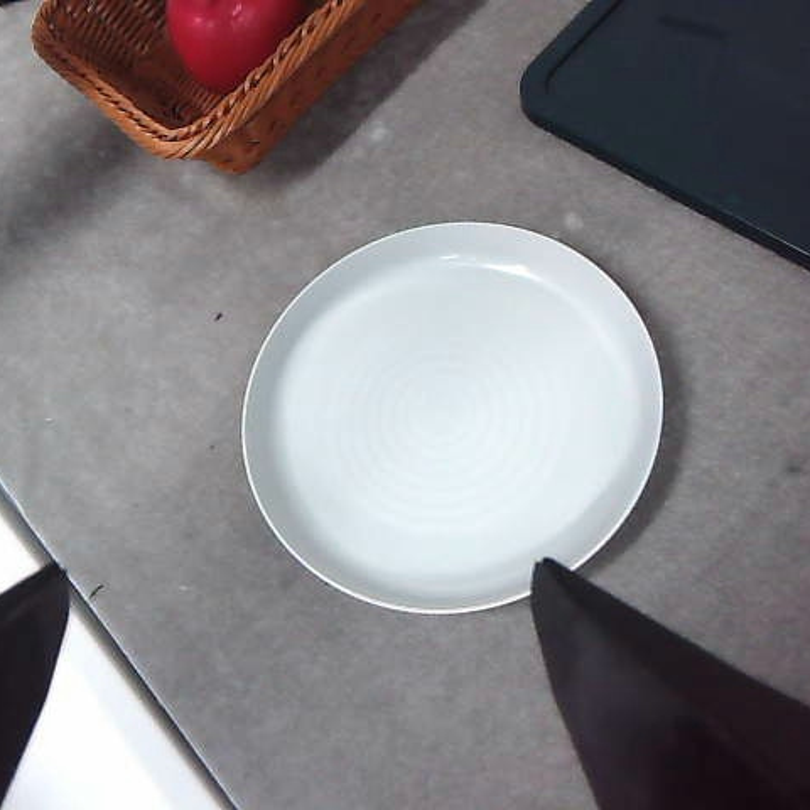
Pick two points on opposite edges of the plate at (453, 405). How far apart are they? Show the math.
Physical size ≈ 18.3 cm
Edges: (268, 520), (637, 312)
Apparent size = √((637 - 268)² + (520 - 312)²) = 424 px
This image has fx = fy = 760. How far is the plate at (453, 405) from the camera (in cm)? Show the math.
Depth = focal length × physical size / apparent size = 760 × 18.3 / 424 = 32.8 cm
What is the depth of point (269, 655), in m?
0.342
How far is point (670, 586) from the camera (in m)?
0.296
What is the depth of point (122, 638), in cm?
37.0
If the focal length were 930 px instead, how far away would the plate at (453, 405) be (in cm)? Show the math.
Depth = focal length × physical size / apparent size = 930 × 18.3 / 424 = 40.1 cm
